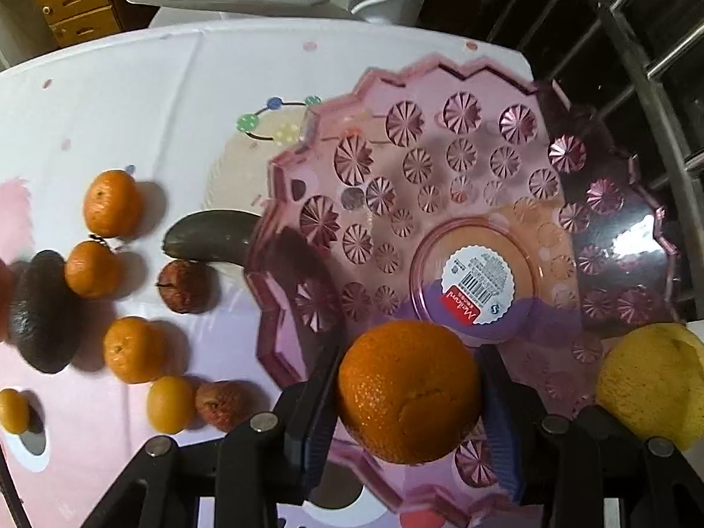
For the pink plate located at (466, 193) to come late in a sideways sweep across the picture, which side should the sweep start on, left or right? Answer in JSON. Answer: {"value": "left"}
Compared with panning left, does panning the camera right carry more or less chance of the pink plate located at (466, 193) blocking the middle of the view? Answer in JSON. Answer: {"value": "more"}
